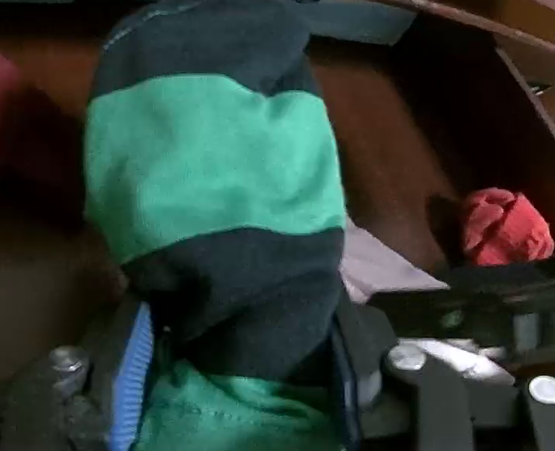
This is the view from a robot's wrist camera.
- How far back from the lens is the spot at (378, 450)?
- 7.4 centimeters
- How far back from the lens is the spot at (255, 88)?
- 9.9 centimeters
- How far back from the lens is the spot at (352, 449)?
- 7.4 centimeters
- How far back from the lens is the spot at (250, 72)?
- 9.8 centimeters
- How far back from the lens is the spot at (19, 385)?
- 7.1 centimeters
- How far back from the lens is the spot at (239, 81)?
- 9.7 centimeters
